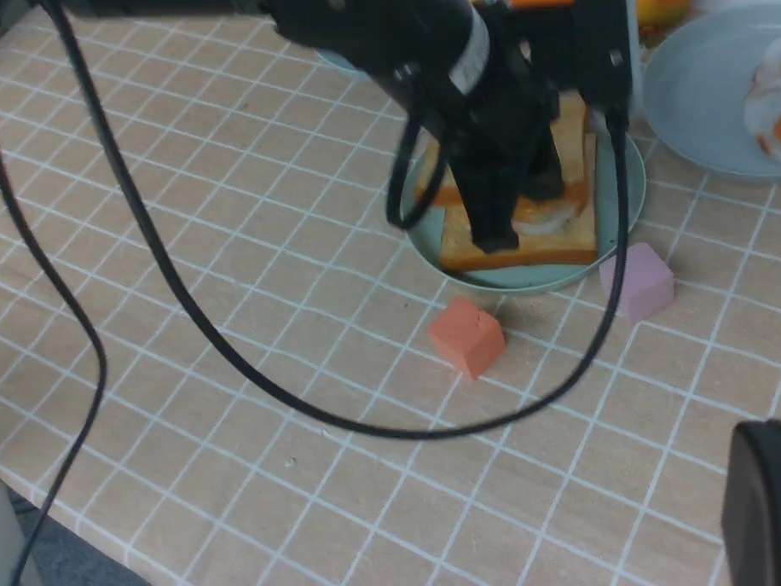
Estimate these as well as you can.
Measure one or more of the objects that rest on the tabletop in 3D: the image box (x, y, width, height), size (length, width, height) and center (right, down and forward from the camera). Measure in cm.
1. orange block: [428, 296, 78, 83], [3.7, 3.7, 3.5], [5.2, 3.4, 52.3] cm

